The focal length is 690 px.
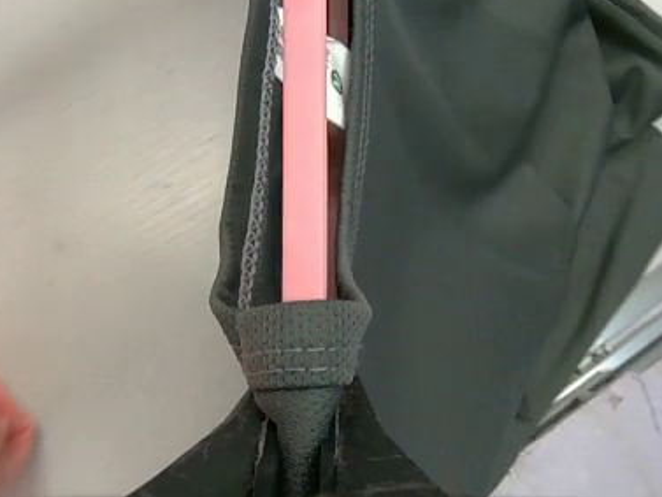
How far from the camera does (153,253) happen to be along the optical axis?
386mm

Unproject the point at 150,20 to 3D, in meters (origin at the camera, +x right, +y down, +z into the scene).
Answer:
(-0.101, -0.126, 0.396)

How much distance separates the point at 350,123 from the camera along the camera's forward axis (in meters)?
0.126

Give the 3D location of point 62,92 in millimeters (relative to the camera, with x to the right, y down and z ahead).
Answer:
(-147, -85, 385)

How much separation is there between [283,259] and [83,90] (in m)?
0.313

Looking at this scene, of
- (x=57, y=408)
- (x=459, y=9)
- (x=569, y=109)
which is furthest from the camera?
(x=569, y=109)

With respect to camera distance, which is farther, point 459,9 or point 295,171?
point 459,9

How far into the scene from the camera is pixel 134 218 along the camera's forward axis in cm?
38.6

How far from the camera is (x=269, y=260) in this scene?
117 mm

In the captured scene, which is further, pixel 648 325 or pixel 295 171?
pixel 648 325

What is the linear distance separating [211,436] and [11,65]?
34.4 centimetres

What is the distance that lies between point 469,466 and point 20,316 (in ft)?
0.868

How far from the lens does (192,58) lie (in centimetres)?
39.8

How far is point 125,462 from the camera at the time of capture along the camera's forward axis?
37.5 cm

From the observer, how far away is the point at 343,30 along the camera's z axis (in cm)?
13.5

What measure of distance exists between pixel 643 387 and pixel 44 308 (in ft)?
1.178

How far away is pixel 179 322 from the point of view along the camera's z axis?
0.386 meters

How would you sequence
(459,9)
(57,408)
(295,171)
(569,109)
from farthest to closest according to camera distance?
(569,109) → (57,408) → (459,9) → (295,171)

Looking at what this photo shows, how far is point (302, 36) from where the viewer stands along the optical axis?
0.121m

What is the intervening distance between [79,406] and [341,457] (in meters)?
0.320

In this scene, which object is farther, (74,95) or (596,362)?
(596,362)

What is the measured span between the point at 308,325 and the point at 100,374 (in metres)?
0.303

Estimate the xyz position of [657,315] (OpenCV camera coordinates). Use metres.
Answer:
(0.208, 0.043, 0.433)
